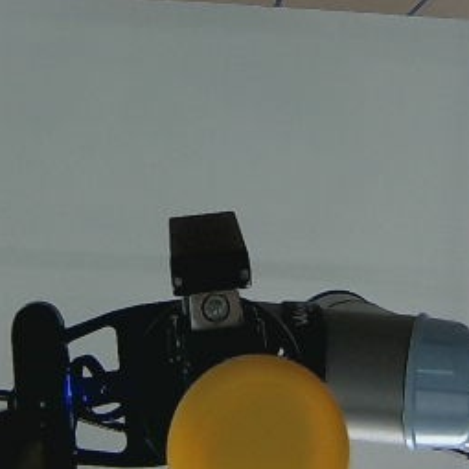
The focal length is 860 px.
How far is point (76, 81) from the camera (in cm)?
260.1
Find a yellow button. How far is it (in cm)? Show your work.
Position in the image: (258, 446)
Edges: (168, 452), (348, 452)
Size in the image = 348 - 168 = 180 px
Real size ~ 3.9 cm
Distance from the camera = focal length * real size / size in the image = 860 * 3.9 / 180 = 18.6 cm
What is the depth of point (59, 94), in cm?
259.6
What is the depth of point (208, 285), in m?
0.290
